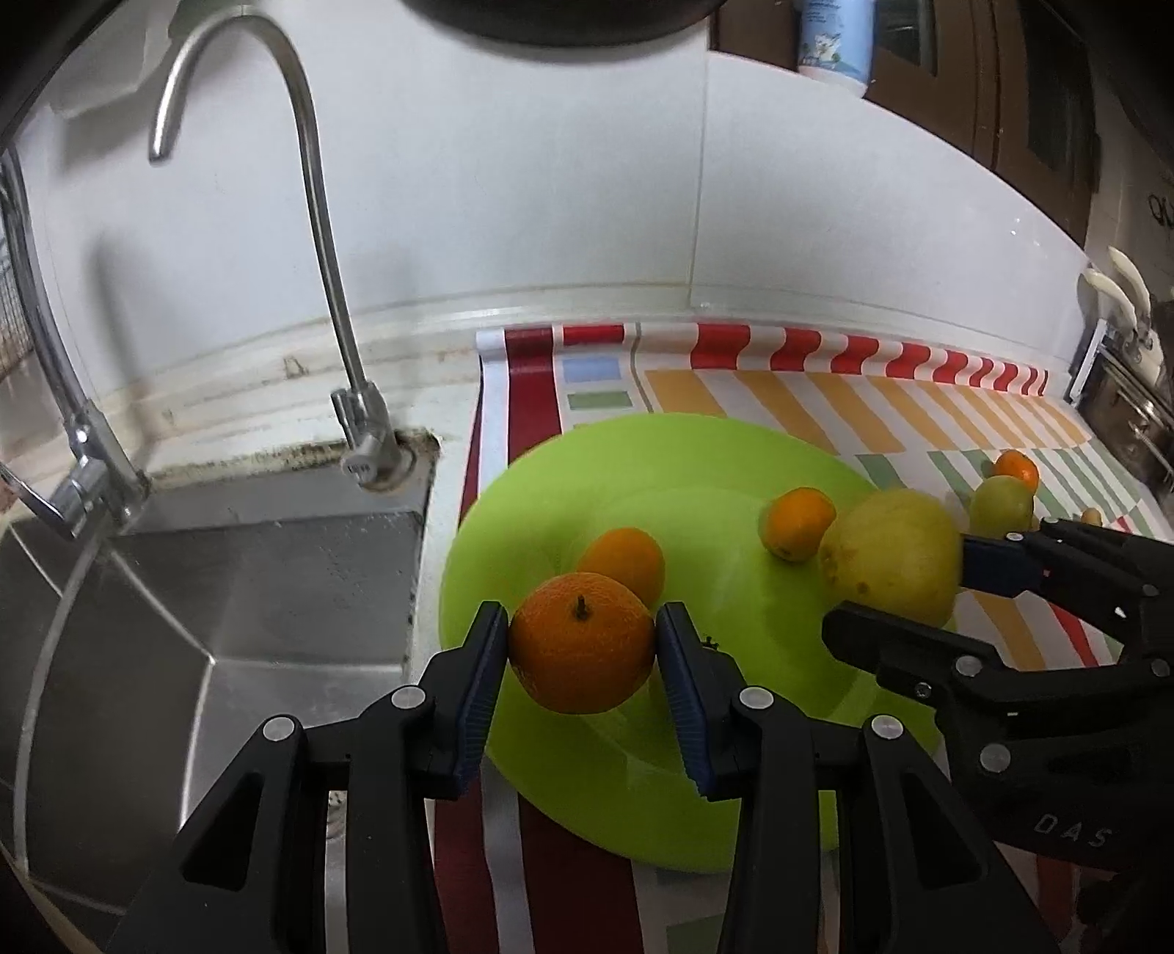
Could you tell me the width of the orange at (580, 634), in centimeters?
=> 3.7 centimeters
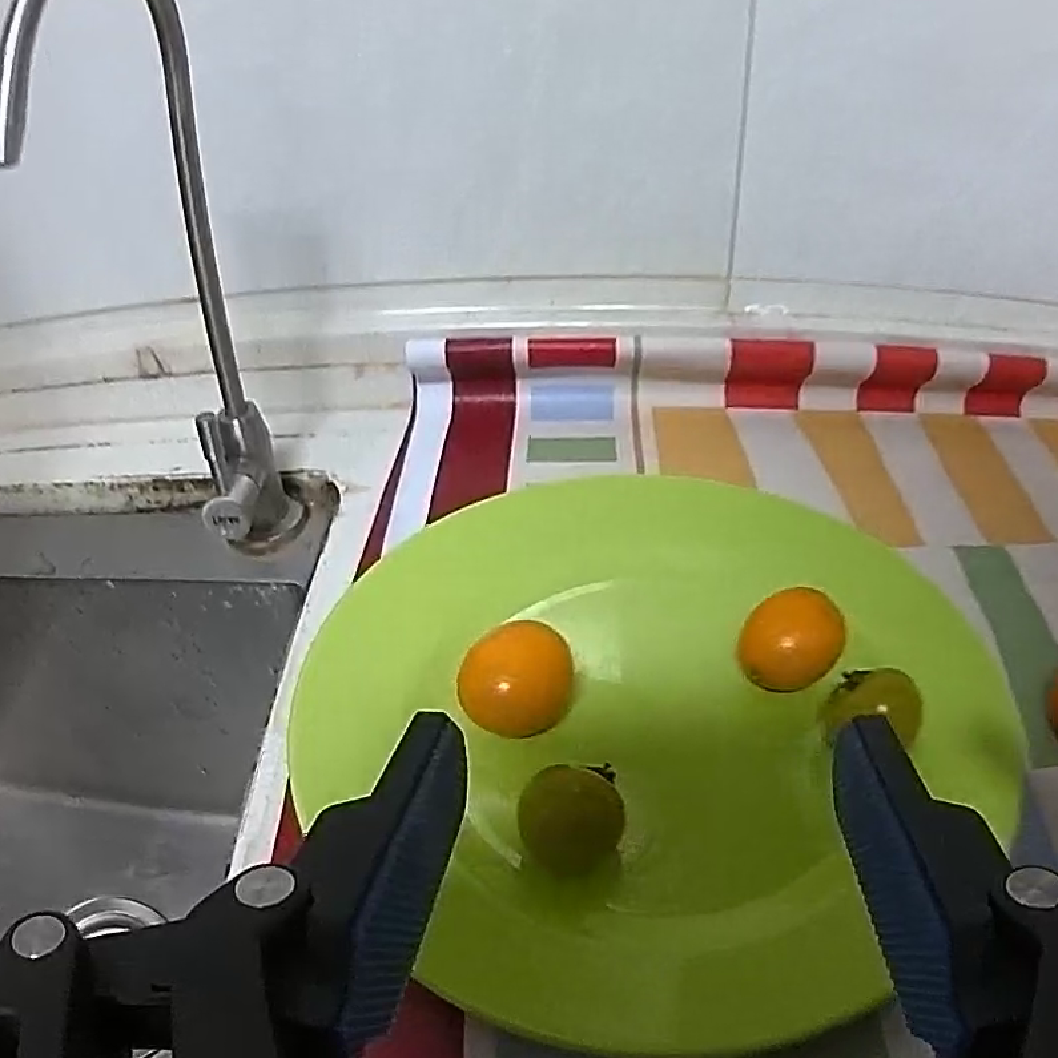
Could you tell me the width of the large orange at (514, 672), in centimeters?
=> 3.4 centimeters
